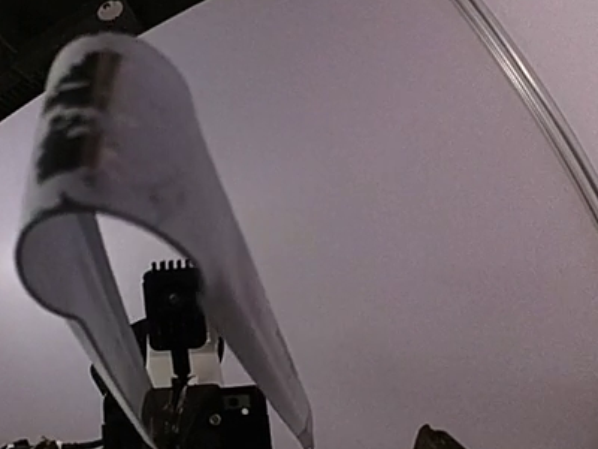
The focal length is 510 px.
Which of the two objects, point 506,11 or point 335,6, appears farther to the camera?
point 335,6

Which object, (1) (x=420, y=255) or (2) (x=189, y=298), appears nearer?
(2) (x=189, y=298)

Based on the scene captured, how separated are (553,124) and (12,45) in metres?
2.70

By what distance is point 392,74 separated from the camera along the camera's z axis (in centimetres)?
72.7

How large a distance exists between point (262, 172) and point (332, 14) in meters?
0.28

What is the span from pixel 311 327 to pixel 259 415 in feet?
1.25

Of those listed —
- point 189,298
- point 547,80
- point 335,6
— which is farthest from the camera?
point 335,6

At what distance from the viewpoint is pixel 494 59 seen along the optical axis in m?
0.72

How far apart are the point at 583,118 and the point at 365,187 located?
33.2 centimetres

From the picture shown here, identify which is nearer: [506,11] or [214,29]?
[506,11]

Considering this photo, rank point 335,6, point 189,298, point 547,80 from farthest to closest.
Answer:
1. point 335,6
2. point 547,80
3. point 189,298

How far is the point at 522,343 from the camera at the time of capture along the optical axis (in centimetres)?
66.2

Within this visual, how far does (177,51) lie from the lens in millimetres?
749

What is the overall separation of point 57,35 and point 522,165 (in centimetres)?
262.4

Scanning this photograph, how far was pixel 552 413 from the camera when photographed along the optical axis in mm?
644

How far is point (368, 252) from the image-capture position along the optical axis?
0.69m

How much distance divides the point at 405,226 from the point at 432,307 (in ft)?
0.38

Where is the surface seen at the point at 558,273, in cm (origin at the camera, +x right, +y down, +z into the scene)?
(37.7, 7.2, 67.4)

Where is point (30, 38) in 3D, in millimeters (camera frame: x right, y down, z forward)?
(-1520, -1072, 2499)

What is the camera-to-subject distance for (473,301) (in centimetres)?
67.5

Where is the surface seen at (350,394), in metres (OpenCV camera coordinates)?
(0.073, 0.228, 0.663)

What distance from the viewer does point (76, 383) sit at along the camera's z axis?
0.68 metres

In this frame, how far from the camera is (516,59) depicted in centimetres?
70.1
